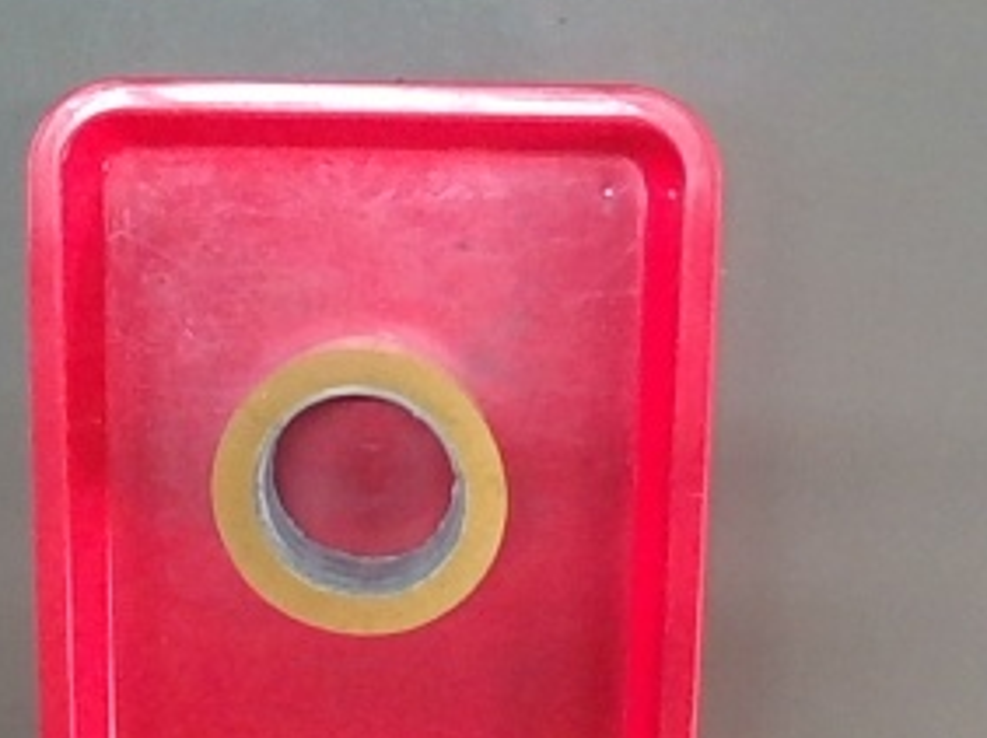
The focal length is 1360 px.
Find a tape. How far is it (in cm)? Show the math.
Pixel: (337, 589)
Opposite edges: (295, 362), (425, 622)
Size in the image = sqrt((425 - 295)^2 + (622 - 362)^2) = 291 px
Real size ≈ 11.1 cm
Distance = focal length * real size / size in the image = 1360 * 11.1 / 291 = 51.9 cm
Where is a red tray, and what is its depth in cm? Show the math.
Pixel: (376, 341)
Opposite edges: (35, 490), (700, 500)
Size in the image = sqrt((700 - 35)^2 + (500 - 490)^2) = 665 px
Real size ≈ 26.3 cm
Distance = focal length * real size / size in the image = 1360 * 26.3 / 665 = 53.8 cm
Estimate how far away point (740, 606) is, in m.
0.566
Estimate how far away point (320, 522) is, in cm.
56.3
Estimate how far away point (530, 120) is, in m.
0.522
